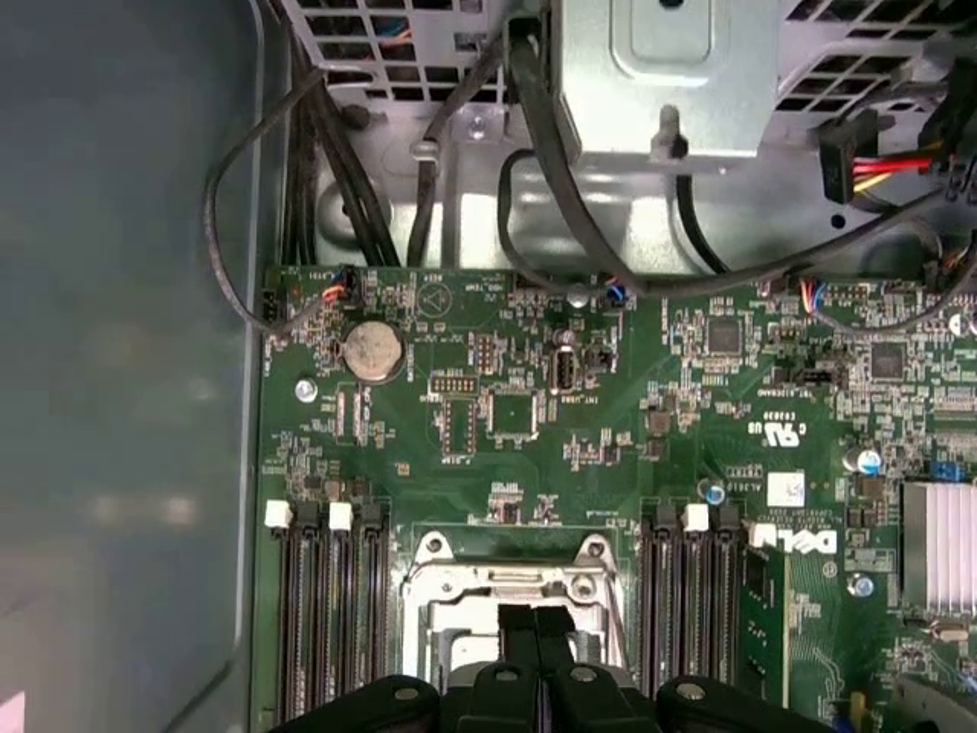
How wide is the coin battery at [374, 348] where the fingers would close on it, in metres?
0.022 m
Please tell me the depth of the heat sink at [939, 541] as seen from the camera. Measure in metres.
0.197 m
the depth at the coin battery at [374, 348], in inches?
8.1 in
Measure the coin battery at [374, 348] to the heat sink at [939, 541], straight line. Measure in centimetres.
19.8 cm
